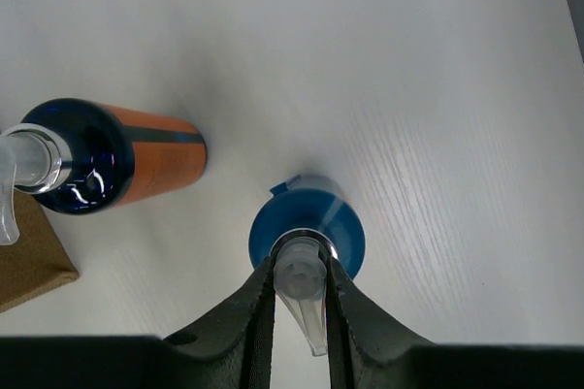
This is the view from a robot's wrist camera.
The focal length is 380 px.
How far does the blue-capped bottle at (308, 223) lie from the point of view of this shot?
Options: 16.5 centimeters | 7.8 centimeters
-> 16.5 centimeters
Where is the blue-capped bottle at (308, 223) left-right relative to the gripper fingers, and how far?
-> right by 0.3 centimeters
